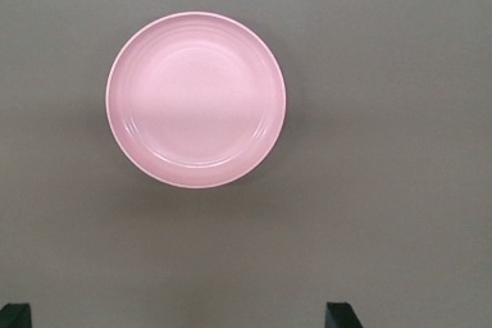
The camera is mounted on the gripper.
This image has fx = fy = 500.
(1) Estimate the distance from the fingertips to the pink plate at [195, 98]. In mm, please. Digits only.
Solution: 414
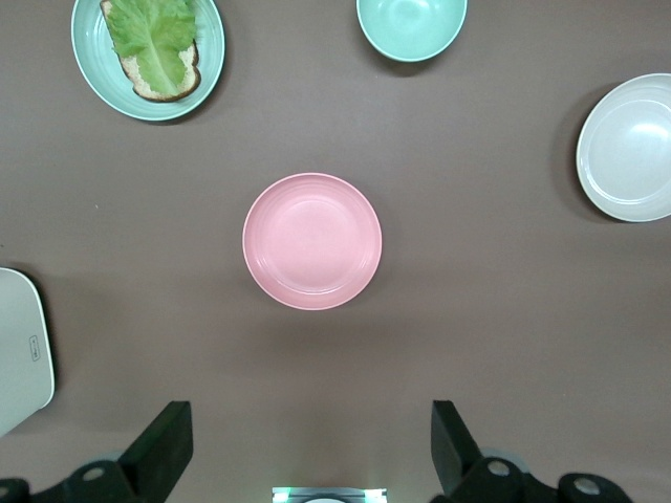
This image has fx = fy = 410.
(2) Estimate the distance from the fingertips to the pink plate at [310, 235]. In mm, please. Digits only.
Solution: 443
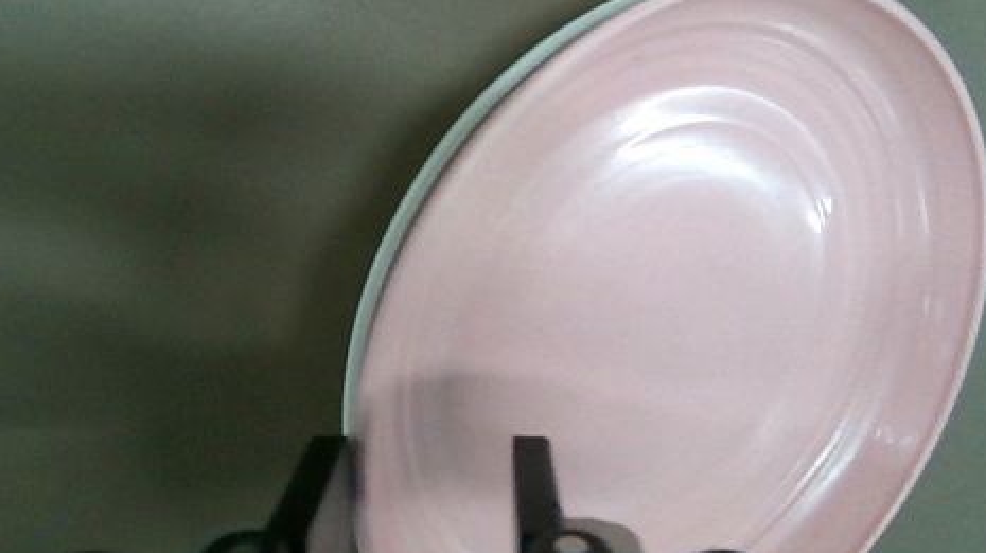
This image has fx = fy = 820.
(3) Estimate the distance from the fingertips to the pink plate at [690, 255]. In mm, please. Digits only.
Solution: 79
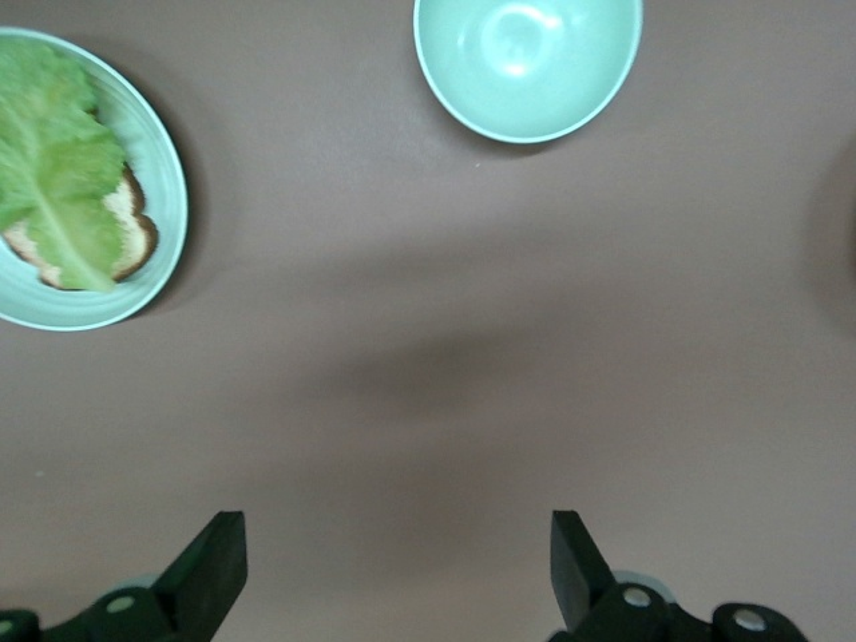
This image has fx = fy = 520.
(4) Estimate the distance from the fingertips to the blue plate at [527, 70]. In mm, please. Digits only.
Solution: 306
